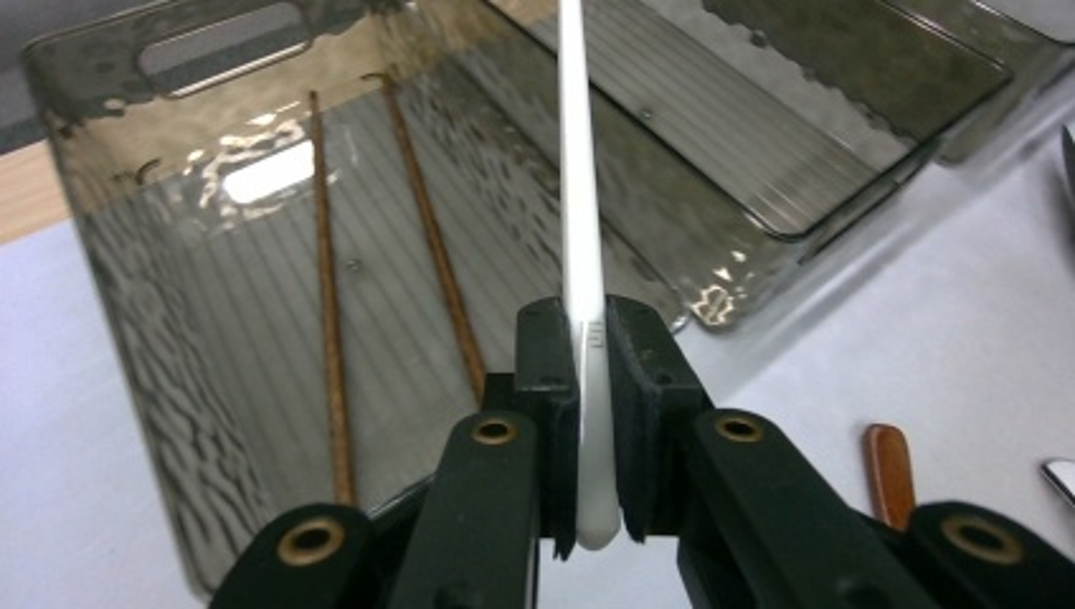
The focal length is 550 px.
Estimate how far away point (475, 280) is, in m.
0.264
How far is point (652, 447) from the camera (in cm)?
7.6
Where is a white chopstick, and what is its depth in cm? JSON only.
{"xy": [592, 389], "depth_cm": 9.7}
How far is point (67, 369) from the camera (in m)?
0.238
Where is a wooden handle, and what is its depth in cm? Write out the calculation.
Pixel: (883, 437)
Endpoints: (871, 479), (911, 473)
Size in the image = √((911 − 871)² + (479 − 473)²) = 40 px
Real size ≈ 1.6 cm
Depth = focal length × real size / size in the image = 550 × 1.6 / 40 = 22.0 cm
